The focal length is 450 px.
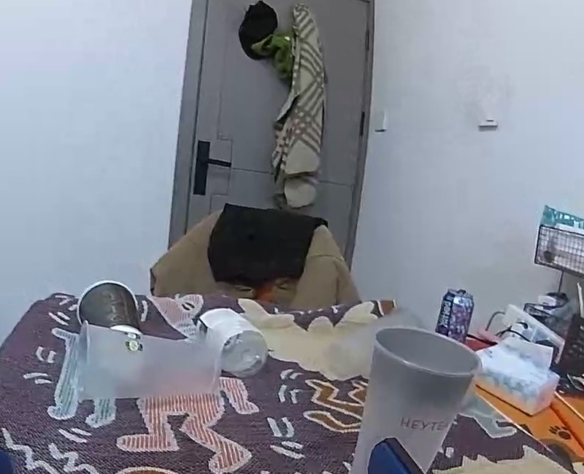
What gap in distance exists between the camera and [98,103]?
1.759 metres

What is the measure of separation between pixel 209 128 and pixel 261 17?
1.932ft

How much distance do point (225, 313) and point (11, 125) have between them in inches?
63.48

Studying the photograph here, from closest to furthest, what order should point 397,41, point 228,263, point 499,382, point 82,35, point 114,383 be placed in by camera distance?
point 114,383
point 499,382
point 228,263
point 82,35
point 397,41

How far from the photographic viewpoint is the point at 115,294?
0.568m

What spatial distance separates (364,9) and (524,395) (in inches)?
81.75

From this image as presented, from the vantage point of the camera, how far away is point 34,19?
159.6 cm

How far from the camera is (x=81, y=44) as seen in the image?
5.555ft

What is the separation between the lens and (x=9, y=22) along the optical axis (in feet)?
5.102

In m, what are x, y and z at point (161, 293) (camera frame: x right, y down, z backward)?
(-0.384, 0.165, -1.282)

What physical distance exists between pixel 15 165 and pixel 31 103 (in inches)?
11.24

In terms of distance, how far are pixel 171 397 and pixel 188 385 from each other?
24 millimetres

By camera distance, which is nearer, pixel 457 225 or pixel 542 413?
pixel 542 413

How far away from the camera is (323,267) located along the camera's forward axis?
120.1 cm

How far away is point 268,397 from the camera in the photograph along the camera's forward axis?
0.512 m

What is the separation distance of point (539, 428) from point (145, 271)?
172.7cm

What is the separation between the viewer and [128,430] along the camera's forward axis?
0.383 meters

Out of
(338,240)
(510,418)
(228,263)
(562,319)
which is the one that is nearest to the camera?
(510,418)

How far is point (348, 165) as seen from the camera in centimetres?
218.6

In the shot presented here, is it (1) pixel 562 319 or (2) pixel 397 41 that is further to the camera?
(2) pixel 397 41

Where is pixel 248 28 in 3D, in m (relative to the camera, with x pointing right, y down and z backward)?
(-0.148, -0.957, -1.897)

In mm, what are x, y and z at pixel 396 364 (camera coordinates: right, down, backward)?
(72, 82, -287)

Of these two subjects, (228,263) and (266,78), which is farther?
(266,78)
